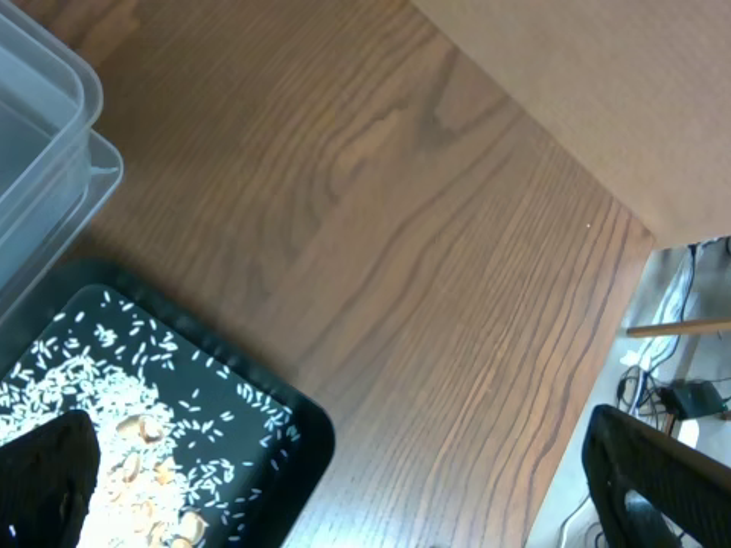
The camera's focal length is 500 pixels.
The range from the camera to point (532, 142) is 0.452 m.
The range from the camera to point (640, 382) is 1.608 m.
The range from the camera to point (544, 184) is 0.450 m.
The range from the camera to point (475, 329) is 0.397 m.
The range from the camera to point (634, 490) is 0.079 m.
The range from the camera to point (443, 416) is 0.374 m.
